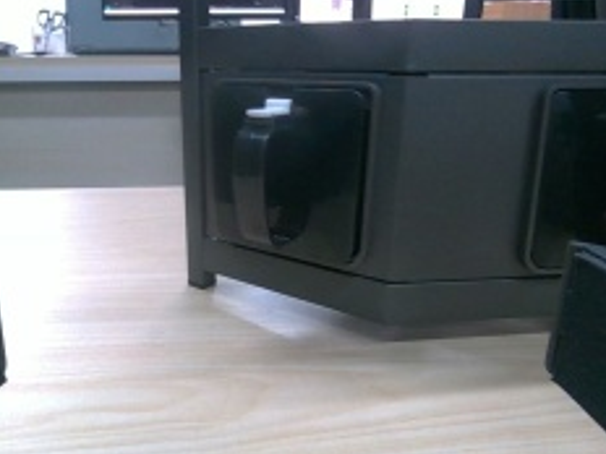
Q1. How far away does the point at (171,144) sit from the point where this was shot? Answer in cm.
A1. 162.2 centimeters

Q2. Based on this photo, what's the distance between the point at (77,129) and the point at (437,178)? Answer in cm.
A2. 148.9 centimeters

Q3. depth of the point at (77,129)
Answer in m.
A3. 1.534 meters

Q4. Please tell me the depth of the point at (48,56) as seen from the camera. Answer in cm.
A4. 144.9 centimeters

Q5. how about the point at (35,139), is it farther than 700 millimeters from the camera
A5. yep

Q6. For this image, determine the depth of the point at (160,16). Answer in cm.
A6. 181.3 centimeters

